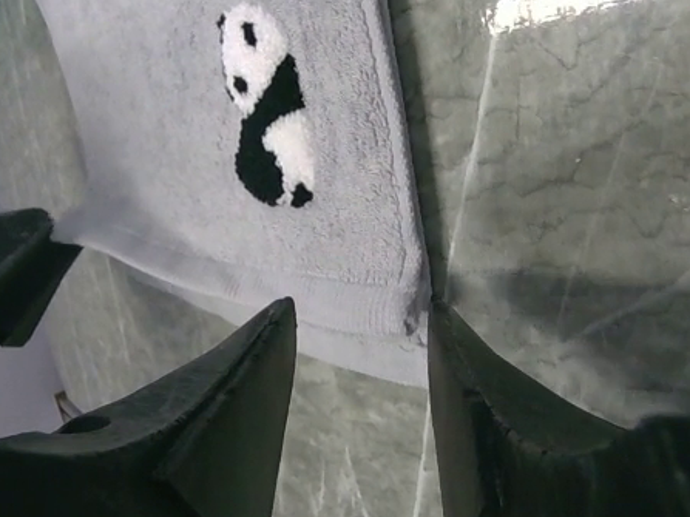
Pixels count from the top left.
For this image, determine the depth of the surface at column 201, row 243. Use inches. Return JSON.
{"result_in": 11}
From where this photo was taken, how far away is the surface at column 85, row 175, in inches? Return JSON.
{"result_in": 16}
Please tell me the depth of the surface at column 345, row 340 as seen from the camera. Use inches. Return JSON.
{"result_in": 8}
What's the camera's distance to the surface at column 230, row 94, in inches? Return JSON.
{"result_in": 8}
What's the length of the vector from the surface at column 358, row 3 to the surface at column 85, row 175, in inches? Return JSON.
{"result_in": 12}
